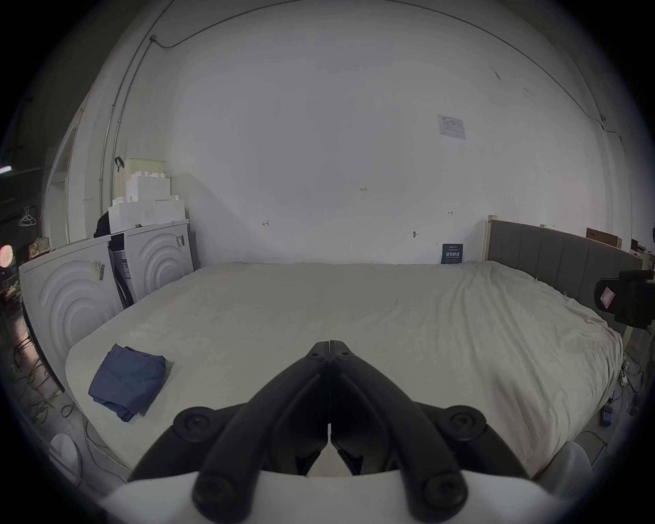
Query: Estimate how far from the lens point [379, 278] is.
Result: 90.0 cm
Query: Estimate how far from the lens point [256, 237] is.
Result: 126.5 cm
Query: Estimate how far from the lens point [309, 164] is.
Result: 112.8 cm
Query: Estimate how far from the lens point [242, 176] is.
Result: 116.6 cm
